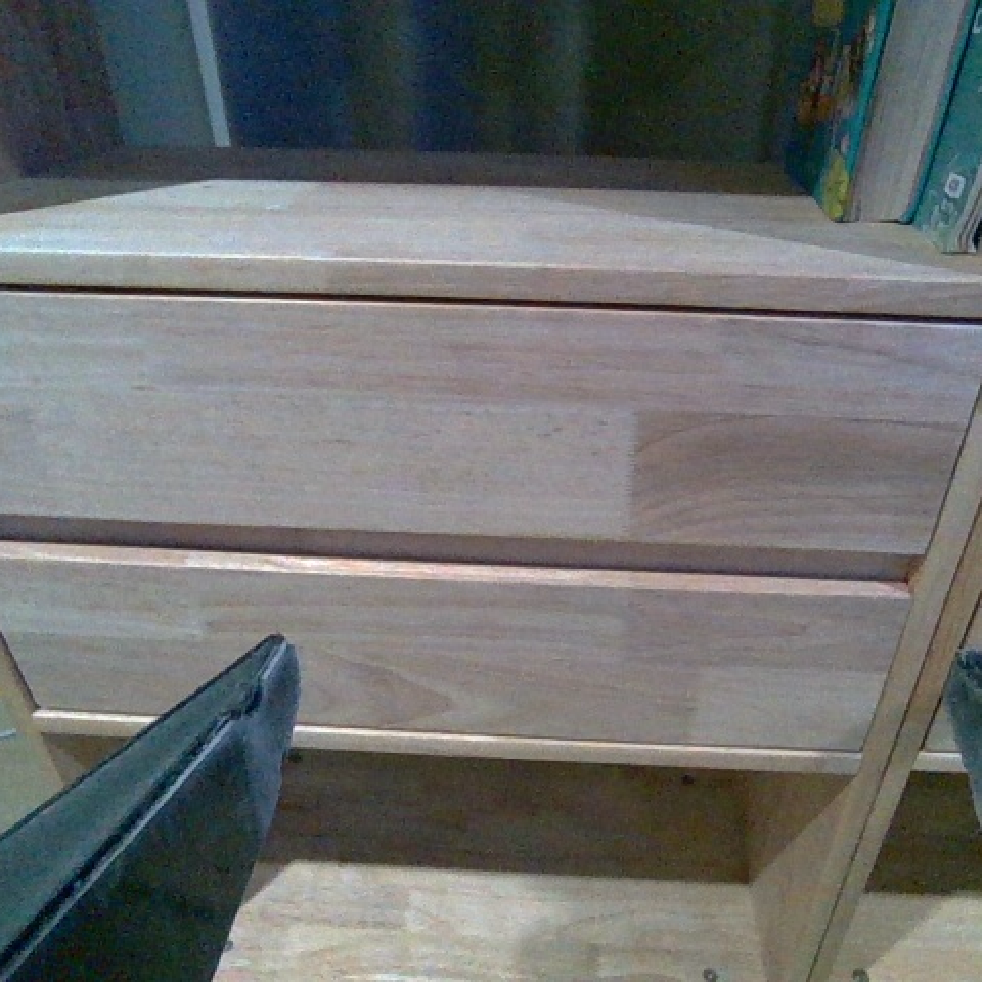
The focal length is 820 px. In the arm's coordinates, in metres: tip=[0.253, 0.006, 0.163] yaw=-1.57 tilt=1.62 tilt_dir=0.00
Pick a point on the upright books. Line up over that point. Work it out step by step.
Upright books: at (968, 113)
Spot straight below the gripper: (601, 881)
Error right in the image ~ 0.197 m
Error up in the image ~ 0.356 m
Image right, in the arm's axes = (cos(yaw), sin(yaw)) = (cos(-1.57), sin(-1.57)) = (0.001, -1.000)
Image up, in the arm's axes = (-sin(yaw), cos(yaw)) = (1.000, 0.001)
Move = error right * image right + error up * image up = 0.197 * (0.001, -1.000) + 0.356 * (1.000, 0.001) = (0.356, -0.197) m
Target = tip + move = (0.253, 0.006) + (0.356, -0.197) = (0.609, -0.191) m
Length of the move = sqrt(0.356**2 + (-0.197)**2) = 0.407 m
Lined up before moving (within 0.02 m)? 0.407 >= 0.02, so no
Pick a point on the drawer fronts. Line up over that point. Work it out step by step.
Drawer fronts: at (428, 410)
Spot straight below the gripper: (601, 881)
Error right in the image ~ -0.066 m
Error up in the image ~ 0.309 m
Image right, in the arm's axes = (cos(yaw), sin(yaw)) = (cos(-1.57), sin(-1.57)) = (0.001, -1.000)
Image up, in the arm's axes = (-sin(yaw), cos(yaw)) = (1.000, 0.001)
Move = error right * image right + error up * image up = -0.066 * (0.001, -1.000) + 0.309 * (1.000, 0.001) = (0.309, 0.066) m
Target = tip + move = (0.253, 0.006) + (0.309, 0.066) = (0.562, 0.072) m
Length of the move = sqrt(0.309**2 + 0.066**2) = 0.316 m
Lined up before moving (within 0.02 m)? 0.316 >= 0.02, so no
